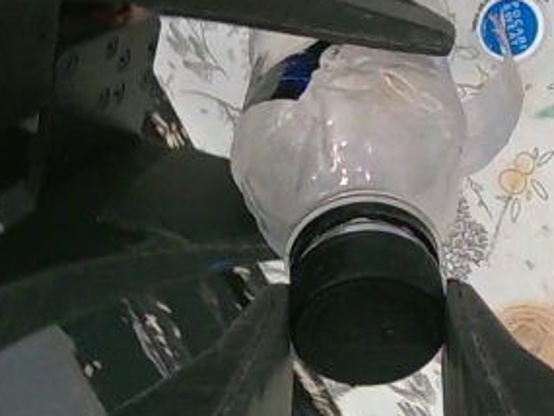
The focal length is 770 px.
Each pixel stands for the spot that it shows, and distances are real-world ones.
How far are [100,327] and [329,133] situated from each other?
334mm

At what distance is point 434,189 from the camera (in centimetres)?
15.8

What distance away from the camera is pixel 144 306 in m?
0.45

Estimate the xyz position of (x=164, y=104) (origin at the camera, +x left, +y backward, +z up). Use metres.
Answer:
(0.059, -0.418, 0.055)

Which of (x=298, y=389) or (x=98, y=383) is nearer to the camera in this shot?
(x=298, y=389)

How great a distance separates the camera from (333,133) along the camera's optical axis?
0.16 metres

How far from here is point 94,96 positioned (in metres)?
0.20

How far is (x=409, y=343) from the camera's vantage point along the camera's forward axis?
0.14 m

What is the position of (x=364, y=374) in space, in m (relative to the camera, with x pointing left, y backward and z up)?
(-0.017, -0.146, -0.032)

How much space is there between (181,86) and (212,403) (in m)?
0.34

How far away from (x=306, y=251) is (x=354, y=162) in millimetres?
23

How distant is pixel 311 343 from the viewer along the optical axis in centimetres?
14.2

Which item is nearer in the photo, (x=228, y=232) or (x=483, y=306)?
(x=483, y=306)

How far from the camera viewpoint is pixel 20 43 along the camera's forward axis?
16.6 centimetres

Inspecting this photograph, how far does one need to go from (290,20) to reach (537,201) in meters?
0.20

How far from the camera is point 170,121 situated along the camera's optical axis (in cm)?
41.8

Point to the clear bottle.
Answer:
(350, 144)

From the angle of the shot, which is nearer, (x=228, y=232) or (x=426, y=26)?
(x=426, y=26)

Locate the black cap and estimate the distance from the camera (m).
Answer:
[362,280], 0.133 m
